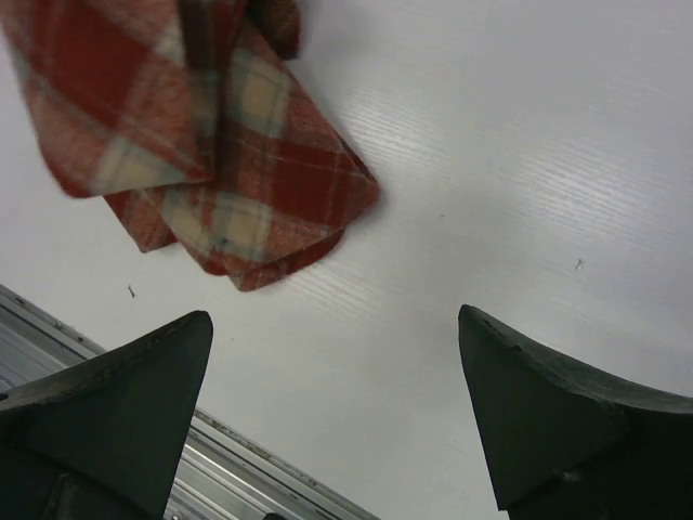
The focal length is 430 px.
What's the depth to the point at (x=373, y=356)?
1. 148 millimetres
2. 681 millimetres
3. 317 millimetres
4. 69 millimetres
3
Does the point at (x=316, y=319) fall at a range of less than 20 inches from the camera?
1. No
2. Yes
2
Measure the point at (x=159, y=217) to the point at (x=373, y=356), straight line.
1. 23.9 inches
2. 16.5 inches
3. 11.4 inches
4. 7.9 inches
4
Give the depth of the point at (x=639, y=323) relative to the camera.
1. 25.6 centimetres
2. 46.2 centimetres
1
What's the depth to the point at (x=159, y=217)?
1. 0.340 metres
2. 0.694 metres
1
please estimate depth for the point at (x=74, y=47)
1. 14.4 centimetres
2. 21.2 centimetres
2
